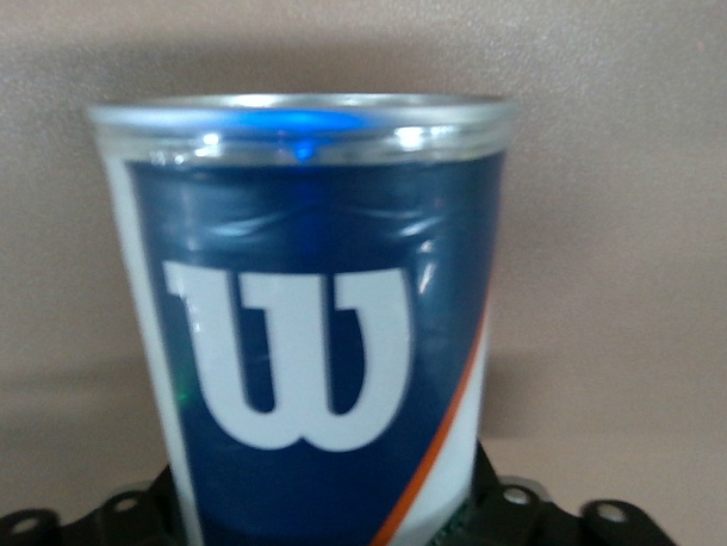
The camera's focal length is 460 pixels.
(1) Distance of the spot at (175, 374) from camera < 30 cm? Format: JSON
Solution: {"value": true}
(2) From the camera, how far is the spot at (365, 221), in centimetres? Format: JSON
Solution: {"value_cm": 10.2}
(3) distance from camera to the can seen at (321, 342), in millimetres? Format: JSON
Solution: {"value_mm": 102}
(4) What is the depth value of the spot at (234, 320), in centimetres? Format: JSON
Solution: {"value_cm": 10.0}
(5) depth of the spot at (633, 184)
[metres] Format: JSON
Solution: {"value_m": 0.130}
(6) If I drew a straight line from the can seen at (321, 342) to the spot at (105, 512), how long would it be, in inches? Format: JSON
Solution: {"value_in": 2.5}
